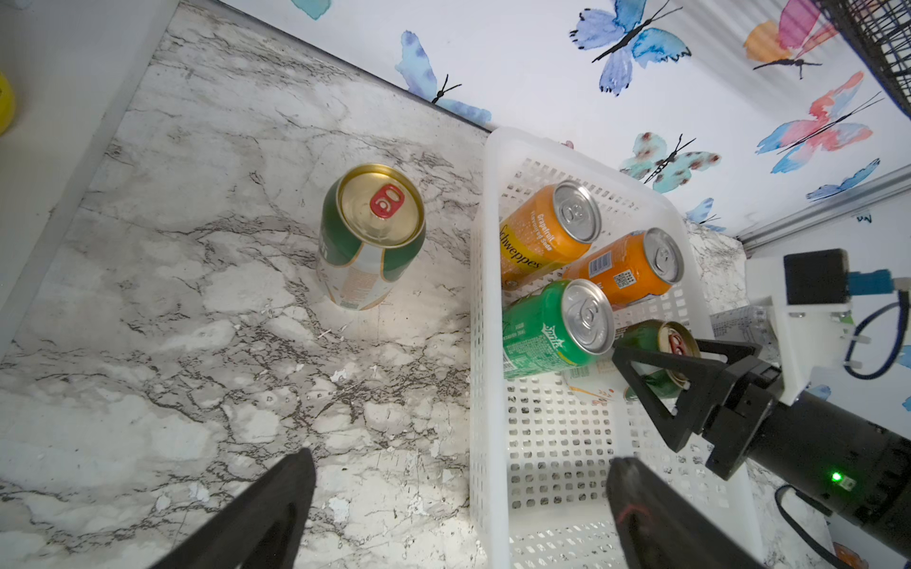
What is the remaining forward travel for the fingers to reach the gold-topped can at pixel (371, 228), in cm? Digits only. 11.9
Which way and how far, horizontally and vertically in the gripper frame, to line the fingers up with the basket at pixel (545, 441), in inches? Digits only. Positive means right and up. 3.4, -7.2
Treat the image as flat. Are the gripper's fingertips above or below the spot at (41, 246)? below
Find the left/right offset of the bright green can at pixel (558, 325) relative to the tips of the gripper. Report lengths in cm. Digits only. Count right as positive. 6.8
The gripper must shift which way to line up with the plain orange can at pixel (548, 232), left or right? right
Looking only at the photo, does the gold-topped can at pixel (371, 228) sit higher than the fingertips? yes
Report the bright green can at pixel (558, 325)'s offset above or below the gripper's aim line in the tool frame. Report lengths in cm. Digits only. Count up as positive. -3.3
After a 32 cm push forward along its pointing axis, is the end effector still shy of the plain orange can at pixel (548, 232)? no
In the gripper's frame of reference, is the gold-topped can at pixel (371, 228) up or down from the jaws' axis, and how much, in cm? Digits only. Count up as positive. 3.4
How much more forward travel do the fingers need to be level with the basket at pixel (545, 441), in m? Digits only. 0.159
